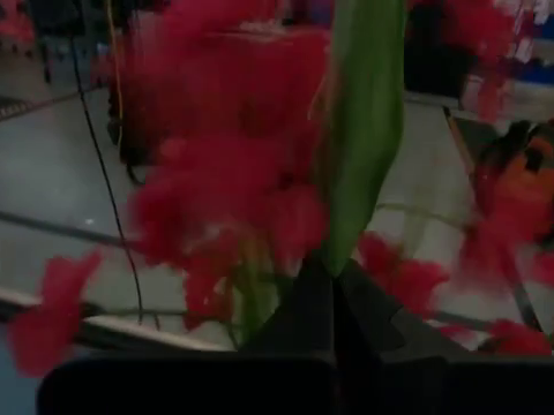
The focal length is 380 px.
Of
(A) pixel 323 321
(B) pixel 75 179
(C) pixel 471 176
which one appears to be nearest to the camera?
(A) pixel 323 321

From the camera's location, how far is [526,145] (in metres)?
2.294

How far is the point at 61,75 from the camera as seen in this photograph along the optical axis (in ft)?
12.927

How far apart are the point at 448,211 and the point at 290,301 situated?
2597 mm

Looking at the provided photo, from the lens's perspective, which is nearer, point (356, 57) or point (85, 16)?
point (356, 57)

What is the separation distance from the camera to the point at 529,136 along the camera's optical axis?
7.596 feet

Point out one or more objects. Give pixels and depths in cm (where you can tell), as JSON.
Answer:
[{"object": "broad leaf", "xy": [357, 137], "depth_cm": 9.0}, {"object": "red blossoms", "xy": [212, 197]}]

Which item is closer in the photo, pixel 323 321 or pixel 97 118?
pixel 323 321

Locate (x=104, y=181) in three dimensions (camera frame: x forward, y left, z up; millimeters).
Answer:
(2327, 1045, 158)

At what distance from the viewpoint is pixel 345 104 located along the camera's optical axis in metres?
0.089

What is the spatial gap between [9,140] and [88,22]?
1.360 meters

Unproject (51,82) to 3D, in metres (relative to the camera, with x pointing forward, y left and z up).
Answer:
(3.729, 2.184, 1.215)

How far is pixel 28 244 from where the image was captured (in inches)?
70.26

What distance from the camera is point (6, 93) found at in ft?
10.913

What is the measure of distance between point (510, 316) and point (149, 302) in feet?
5.249

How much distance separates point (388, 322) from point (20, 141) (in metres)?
3.176

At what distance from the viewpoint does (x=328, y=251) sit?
0.100 metres

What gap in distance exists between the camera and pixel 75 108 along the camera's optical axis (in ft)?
10.687
